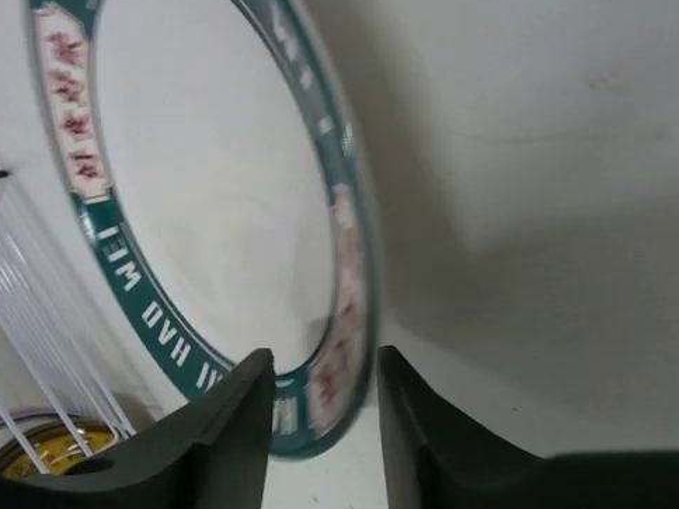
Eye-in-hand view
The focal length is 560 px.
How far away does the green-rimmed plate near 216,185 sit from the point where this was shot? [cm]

It's roughly 18.3 cm from the lens.

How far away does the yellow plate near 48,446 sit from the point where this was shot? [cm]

It's roughly 40.6 cm from the lens.

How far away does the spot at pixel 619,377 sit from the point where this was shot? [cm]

It's roughly 11.2 cm from the lens.

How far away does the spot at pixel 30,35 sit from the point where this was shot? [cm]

It's roughly 21.1 cm from the lens.

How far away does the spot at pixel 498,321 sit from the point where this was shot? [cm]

It's roughly 12.8 cm from the lens.

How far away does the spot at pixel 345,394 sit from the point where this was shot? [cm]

It's roughly 15.2 cm from the lens.

